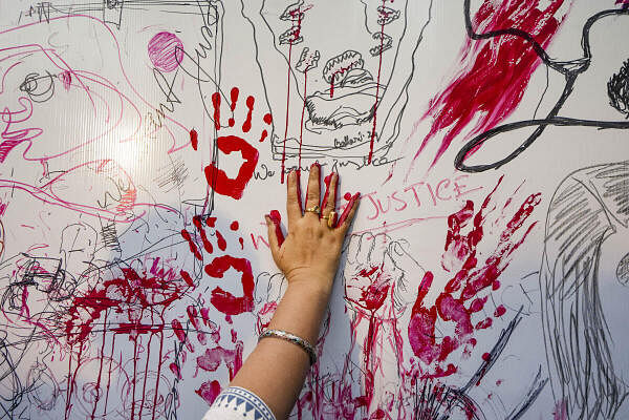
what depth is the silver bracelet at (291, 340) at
About 55.2 centimeters
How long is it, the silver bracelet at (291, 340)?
About 6.8 centimeters
